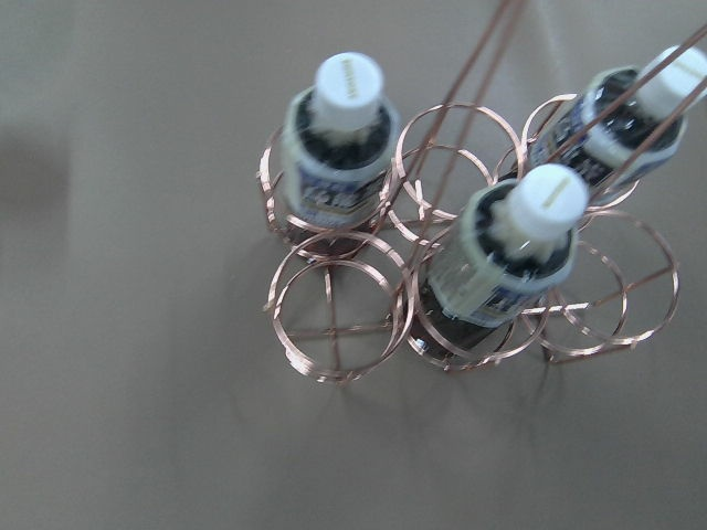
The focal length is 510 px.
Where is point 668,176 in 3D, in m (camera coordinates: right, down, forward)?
(0.298, -0.087, 0.485)

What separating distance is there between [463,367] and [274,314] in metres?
0.157

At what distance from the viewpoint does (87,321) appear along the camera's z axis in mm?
401

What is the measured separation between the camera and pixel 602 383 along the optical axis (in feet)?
1.384

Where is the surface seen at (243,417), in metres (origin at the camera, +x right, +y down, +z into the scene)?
(-0.084, 0.114, 0.390)

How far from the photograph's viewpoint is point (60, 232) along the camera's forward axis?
419 millimetres

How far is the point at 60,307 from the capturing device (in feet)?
1.319

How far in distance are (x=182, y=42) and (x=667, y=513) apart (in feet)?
1.892

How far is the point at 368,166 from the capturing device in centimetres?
27.0

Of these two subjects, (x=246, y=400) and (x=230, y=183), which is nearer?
(x=246, y=400)

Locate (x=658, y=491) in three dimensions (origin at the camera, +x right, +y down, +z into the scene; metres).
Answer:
(0.239, 0.176, 0.400)

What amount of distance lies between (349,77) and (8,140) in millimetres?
355

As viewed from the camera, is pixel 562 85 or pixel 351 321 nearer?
pixel 351 321

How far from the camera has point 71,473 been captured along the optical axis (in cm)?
36.9

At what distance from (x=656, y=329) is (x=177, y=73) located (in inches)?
18.88

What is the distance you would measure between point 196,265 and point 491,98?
0.315 metres

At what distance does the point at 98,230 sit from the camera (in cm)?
42.3

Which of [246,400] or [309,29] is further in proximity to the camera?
[309,29]

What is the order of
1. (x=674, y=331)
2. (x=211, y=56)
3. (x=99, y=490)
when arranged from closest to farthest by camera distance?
(x=99, y=490), (x=674, y=331), (x=211, y=56)

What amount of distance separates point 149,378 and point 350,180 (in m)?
0.234

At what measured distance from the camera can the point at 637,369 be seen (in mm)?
428

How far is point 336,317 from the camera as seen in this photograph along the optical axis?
421 mm

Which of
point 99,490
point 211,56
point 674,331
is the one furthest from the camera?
point 211,56
